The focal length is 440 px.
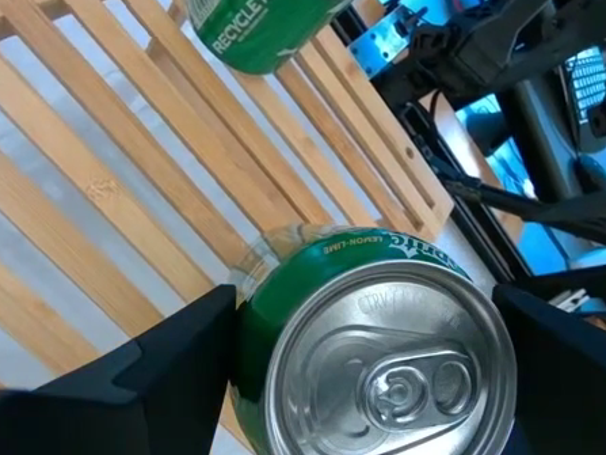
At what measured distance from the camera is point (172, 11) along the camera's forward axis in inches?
8.83

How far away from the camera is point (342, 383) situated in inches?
3.28

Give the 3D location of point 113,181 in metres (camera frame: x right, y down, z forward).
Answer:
(-0.078, -0.019, 0.179)

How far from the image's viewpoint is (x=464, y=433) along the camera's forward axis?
0.287 feet

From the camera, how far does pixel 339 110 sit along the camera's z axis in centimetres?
28.1

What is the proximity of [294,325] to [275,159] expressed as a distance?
0.165m

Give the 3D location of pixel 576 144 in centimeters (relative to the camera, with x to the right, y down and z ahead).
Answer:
(53.5, -16.2, 85.1)

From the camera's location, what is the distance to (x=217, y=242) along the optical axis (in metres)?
0.202

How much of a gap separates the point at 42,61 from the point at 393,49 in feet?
1.667

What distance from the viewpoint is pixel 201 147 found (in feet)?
0.687

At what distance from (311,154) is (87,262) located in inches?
5.30

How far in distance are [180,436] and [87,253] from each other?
11.7 cm

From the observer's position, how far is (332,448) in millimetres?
82

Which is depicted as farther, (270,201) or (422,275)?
(270,201)

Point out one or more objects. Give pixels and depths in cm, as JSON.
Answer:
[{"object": "green can", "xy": [381, 349], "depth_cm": 8.5}]

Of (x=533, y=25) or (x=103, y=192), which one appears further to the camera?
(x=533, y=25)

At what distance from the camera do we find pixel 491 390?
0.088 meters

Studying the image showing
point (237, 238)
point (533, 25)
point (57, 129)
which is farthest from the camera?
point (533, 25)
